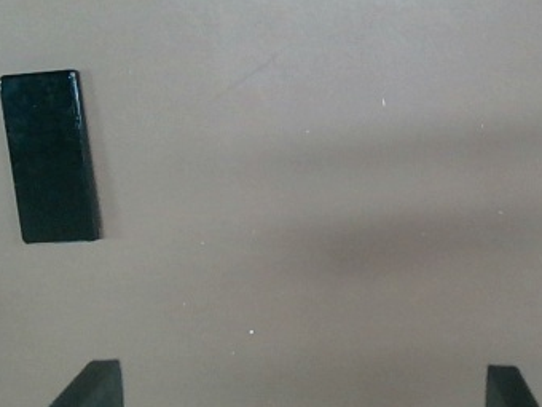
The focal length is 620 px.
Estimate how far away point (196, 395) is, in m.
0.60
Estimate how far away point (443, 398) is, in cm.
59.2
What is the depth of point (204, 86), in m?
0.55
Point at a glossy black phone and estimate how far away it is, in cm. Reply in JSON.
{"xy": [40, 102], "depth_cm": 55.5}
